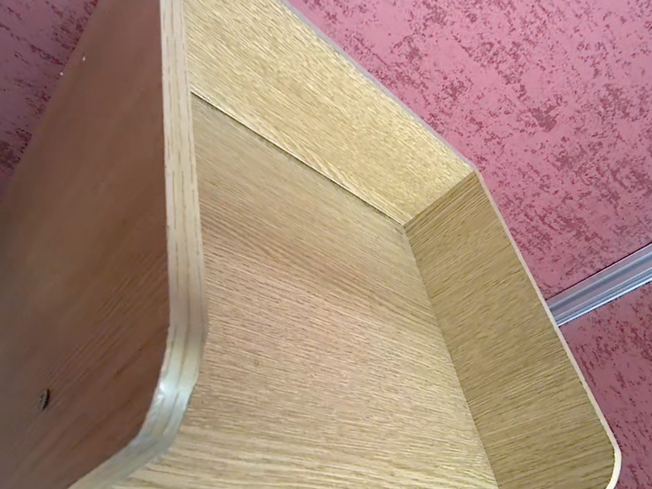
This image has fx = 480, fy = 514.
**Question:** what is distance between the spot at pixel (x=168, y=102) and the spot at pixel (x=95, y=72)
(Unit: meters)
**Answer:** 0.105

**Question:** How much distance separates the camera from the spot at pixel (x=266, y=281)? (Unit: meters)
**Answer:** 0.277

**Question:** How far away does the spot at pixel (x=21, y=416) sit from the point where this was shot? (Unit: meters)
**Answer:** 0.169

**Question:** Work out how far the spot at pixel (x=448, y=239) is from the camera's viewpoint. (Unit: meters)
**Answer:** 0.447

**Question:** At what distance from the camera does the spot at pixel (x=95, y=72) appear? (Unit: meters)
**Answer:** 0.231

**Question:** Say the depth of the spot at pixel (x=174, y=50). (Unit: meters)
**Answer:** 0.175

